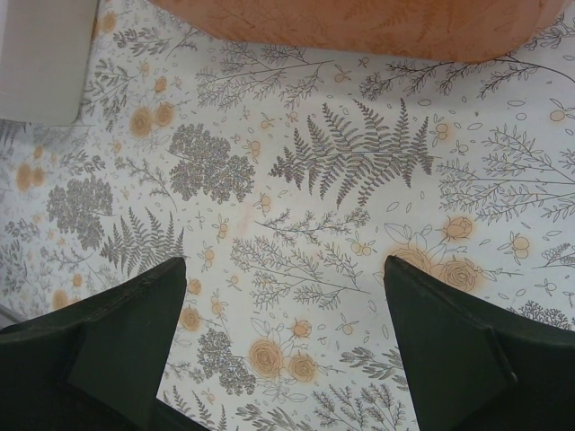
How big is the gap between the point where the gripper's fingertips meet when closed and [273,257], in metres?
0.214

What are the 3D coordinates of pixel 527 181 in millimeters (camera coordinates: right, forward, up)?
(181, 264, 28)

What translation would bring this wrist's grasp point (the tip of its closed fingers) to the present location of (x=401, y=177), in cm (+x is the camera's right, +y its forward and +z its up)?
(10.0, 15.6, 5.6)

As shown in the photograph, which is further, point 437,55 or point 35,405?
point 437,55

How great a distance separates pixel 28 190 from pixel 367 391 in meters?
0.589

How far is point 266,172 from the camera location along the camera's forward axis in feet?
1.201

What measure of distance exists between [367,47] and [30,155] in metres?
0.556

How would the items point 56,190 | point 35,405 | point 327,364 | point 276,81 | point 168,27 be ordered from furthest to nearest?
point 56,190 → point 168,27 → point 276,81 → point 327,364 → point 35,405

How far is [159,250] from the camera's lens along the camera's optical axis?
43.4 centimetres

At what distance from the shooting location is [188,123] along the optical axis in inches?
16.31

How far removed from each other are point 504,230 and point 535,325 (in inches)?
8.80

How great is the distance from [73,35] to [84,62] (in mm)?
37

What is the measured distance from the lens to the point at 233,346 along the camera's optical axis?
384 mm

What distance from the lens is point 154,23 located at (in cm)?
44.1

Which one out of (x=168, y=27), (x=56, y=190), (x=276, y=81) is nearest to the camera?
(x=276, y=81)

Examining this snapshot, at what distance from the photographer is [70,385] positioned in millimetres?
71

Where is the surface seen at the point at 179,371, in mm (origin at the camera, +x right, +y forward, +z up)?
(-130, 420, -182)

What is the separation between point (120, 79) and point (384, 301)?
43.3 cm

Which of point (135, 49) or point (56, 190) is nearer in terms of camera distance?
point (135, 49)

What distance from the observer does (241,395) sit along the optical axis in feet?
1.246

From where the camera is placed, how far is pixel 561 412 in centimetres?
5.7

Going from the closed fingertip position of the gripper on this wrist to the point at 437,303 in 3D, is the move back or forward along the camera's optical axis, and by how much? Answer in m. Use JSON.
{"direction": "back", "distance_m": 0.055}

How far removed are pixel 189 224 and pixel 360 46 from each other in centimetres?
26.0

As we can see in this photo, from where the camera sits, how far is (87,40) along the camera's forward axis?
1.593ft

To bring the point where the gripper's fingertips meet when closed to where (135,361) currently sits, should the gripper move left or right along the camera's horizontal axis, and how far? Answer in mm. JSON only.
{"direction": "left", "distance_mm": 42}

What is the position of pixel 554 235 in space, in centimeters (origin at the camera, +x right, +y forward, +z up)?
(19.6, 25.6, -1.2)

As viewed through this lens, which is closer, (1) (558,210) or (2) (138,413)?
(2) (138,413)
